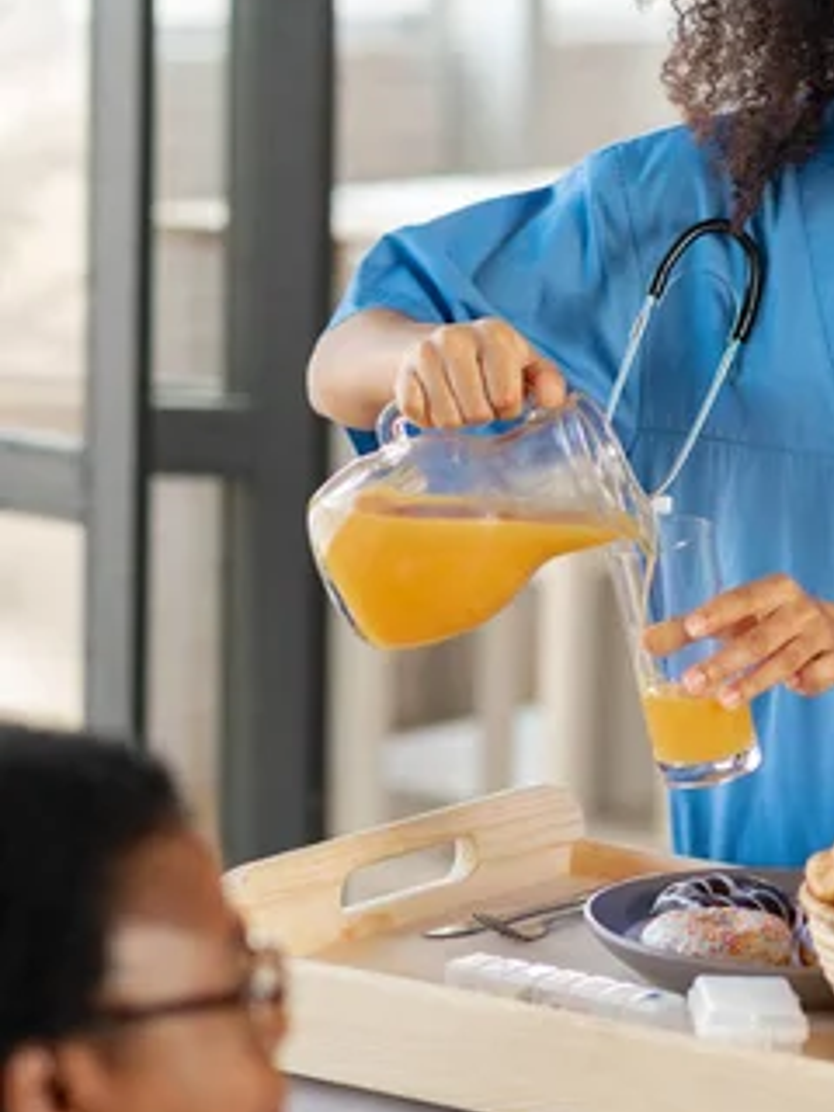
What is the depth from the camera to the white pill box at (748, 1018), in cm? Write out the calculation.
Edge pixels: (688, 1012), (806, 1016)
Real size parallel to the image plane ≈ 6.1 cm
Apparent size = sqrt((806 - 688)^2 + (1016 - 1012)^2) = 118 px
Focal length ≈ 4970 px
Depth = focal length * real size / apparent size = 4970 * 6.1 / 118 = 256.9 cm
